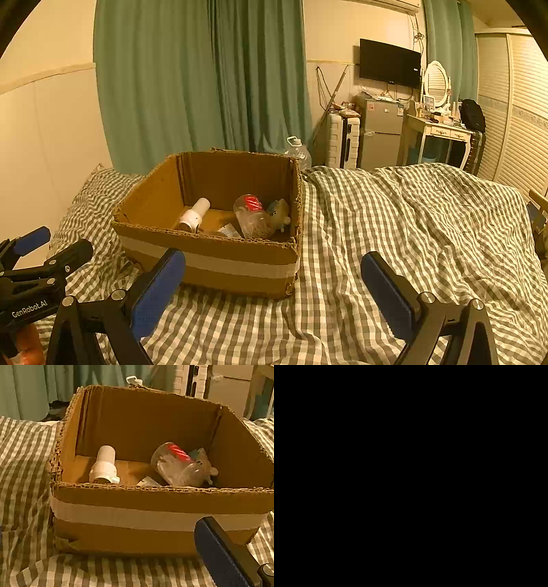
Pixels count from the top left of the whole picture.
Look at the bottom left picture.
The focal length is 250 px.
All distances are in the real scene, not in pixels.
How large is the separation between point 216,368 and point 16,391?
148.3cm

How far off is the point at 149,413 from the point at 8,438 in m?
0.30

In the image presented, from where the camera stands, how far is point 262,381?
196.1cm

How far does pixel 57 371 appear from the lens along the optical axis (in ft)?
6.65

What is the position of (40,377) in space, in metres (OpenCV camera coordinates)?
(-0.776, -0.792, 1.776)

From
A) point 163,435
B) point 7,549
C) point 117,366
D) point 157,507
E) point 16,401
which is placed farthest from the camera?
point 117,366

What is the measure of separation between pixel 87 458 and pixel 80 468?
0.094ft

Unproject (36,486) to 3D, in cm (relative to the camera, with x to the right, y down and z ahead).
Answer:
(-17.2, 2.0, 40.1)

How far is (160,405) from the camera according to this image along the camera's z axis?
0.41m

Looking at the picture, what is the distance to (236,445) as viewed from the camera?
380 millimetres

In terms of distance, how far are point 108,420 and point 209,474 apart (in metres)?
0.20

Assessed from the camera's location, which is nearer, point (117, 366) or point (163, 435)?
point (163, 435)

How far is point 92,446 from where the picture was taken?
17.42 inches

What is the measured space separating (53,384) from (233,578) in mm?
2299

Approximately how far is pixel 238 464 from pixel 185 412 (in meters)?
0.13

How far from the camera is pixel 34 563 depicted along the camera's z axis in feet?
0.92

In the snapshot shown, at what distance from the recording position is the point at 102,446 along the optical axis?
0.44 m

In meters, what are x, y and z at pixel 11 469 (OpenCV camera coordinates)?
(-0.234, -0.009, 0.419)

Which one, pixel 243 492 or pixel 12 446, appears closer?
pixel 243 492

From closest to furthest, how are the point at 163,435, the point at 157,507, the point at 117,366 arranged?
1. the point at 157,507
2. the point at 163,435
3. the point at 117,366

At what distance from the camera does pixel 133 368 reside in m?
2.02

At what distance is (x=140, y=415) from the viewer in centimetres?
41.5

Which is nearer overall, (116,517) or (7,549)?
(116,517)
